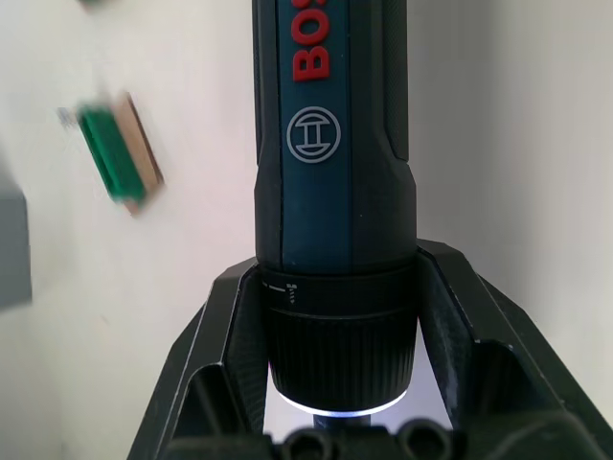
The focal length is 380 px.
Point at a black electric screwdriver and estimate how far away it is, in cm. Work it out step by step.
Pixel: (335, 189)
Edge pixels: (256, 213), (415, 210)
Apparent size = √((415 - 256)² + (213 - 210)²) = 159 px
Actual size ≈ 3.5 cm
Distance = focal length × actual size / apparent size = 380 × 3.5 / 159 = 8.4 cm
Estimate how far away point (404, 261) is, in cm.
8.1
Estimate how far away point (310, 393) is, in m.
0.085
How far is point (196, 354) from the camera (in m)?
0.064
